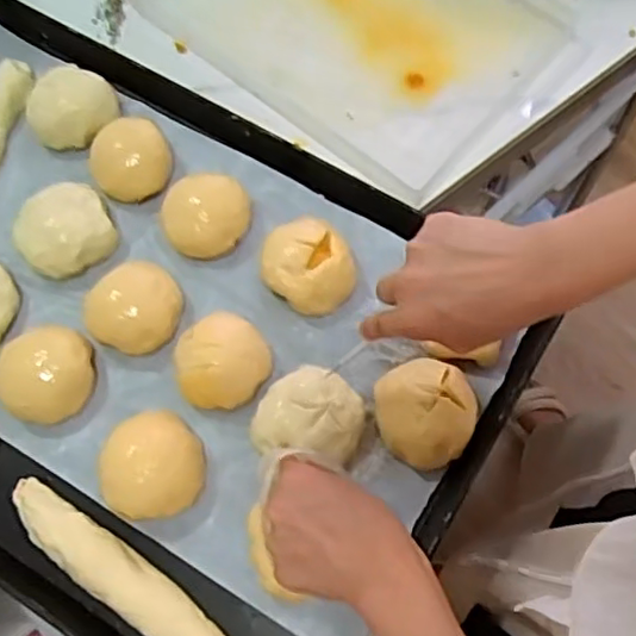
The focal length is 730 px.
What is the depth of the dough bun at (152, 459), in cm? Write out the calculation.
Edges: (152, 410), (152, 519)
Physical size: about 8.0 cm
Size in pixels = 519 - 410 = 109 px
Depth = focal length * physical size / size in pixels = 730 * 8.0 / 109 = 53.6 cm
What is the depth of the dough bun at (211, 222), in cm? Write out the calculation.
Edges: (159, 216), (252, 216)
Physical size: about 7.6 cm
Size in pixels = 252 - 159 = 93 px
Depth = focal length * physical size / size in pixels = 730 * 7.6 / 93 = 59.7 cm
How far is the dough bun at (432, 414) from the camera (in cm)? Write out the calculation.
Edges: (425, 357), (425, 471)
Physical size: about 8.4 cm
Size in pixels = 471 - 357 = 114 px
Depth = focal length * physical size / size in pixels = 730 * 8.4 / 114 = 53.8 cm
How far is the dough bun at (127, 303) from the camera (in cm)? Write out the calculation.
Edges: (83, 307), (184, 307)
Physical size: about 7.9 cm
Size in pixels = 184 - 83 = 101 px
Depth = focal length * physical size / size in pixels = 730 * 7.9 / 101 = 57.1 cm
